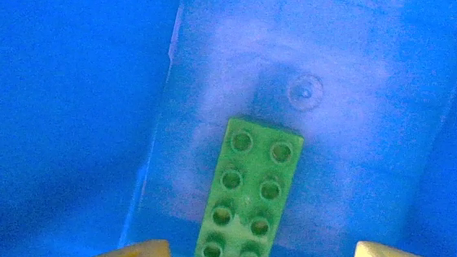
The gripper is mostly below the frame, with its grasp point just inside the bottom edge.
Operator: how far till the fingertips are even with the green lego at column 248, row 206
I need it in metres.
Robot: 0.036 m more.
